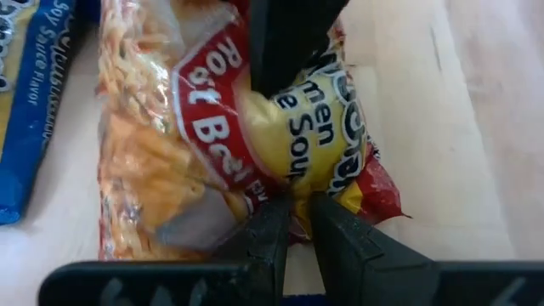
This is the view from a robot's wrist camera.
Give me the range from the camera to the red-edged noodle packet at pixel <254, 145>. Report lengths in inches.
3.1

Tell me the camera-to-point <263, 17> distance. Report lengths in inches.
2.7

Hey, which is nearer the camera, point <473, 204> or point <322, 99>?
point <322, 99>

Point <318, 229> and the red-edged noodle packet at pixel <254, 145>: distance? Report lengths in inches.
1.4

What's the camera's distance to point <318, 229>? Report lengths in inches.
3.6

